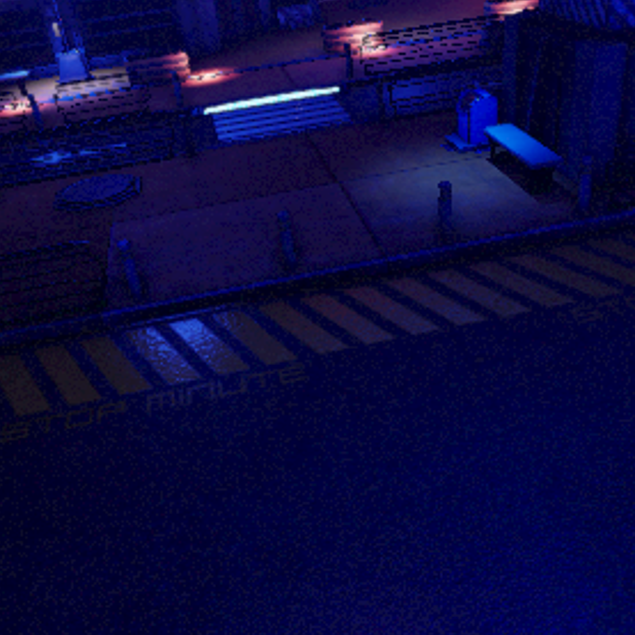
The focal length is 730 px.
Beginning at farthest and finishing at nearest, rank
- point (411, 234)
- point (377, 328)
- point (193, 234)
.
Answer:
point (193, 234), point (411, 234), point (377, 328)

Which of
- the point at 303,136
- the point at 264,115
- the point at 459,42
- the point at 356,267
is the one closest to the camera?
the point at 356,267

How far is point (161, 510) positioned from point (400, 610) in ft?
10.1

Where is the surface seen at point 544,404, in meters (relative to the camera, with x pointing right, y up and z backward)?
(2.94, -1.12, -9.52)

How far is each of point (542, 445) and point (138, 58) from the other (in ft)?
73.7

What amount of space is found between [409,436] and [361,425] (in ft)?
2.17

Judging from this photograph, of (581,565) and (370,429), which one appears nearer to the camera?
(581,565)

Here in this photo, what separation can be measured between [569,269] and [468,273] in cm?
166

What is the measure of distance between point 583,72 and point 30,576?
12.3 metres

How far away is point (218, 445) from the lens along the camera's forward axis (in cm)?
953

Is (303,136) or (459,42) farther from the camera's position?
(459,42)

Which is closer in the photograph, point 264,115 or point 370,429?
point 370,429

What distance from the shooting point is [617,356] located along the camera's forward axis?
1020 cm

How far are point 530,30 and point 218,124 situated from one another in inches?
376

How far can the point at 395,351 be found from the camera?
10.9m

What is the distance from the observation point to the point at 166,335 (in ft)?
39.2

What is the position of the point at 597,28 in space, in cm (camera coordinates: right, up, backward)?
(530, 549, -1385)

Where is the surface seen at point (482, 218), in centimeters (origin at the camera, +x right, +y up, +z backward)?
(313, 188, -1388)

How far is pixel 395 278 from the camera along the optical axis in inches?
501

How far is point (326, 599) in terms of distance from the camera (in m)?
7.40

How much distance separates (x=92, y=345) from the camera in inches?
471

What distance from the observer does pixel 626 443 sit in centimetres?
877

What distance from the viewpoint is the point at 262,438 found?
955cm
